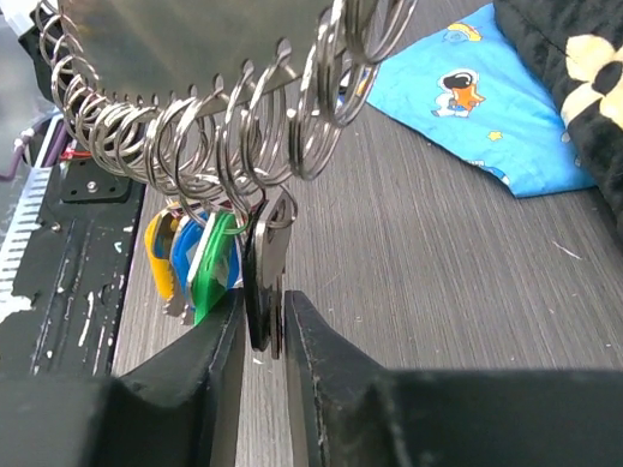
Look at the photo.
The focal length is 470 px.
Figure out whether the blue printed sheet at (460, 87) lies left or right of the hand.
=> Right.
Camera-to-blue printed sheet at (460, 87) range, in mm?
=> Approximately 503 mm.
